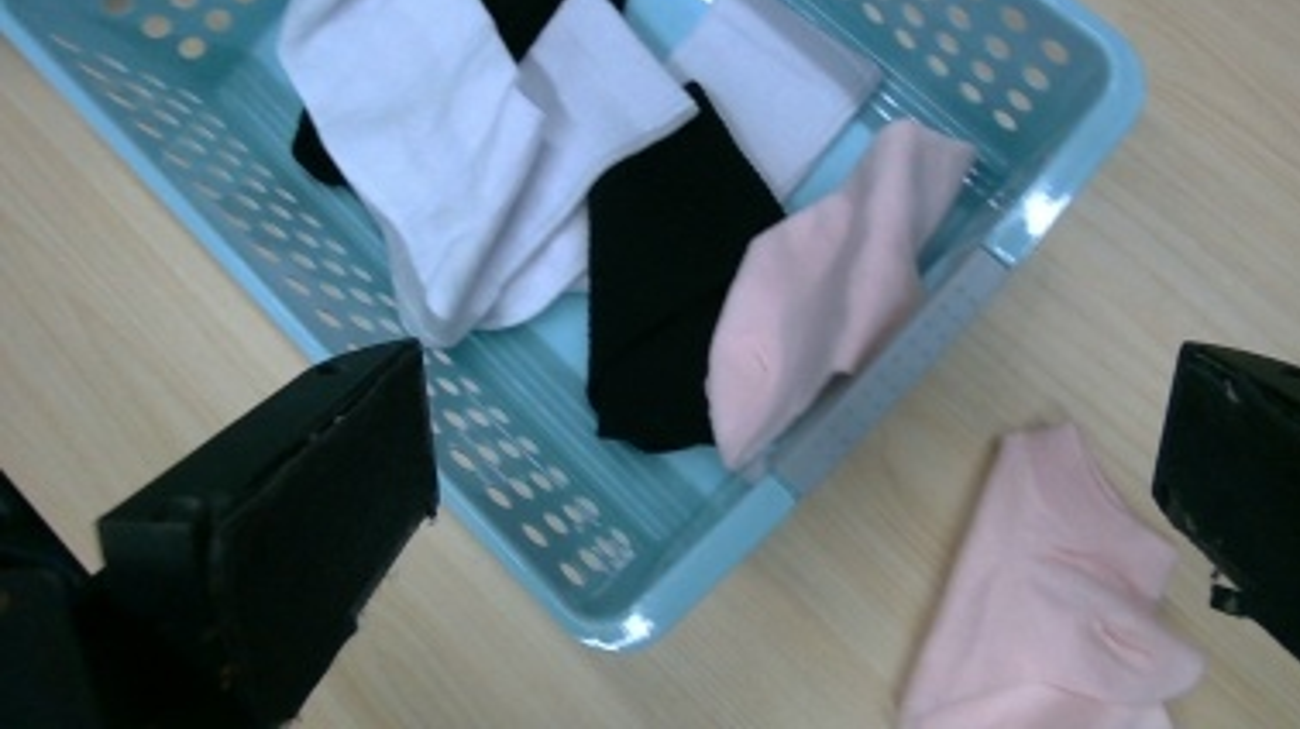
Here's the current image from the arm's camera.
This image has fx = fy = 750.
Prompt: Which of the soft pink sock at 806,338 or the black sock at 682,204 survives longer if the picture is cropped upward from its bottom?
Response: the black sock

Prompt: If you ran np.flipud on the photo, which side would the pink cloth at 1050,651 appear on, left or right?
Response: right

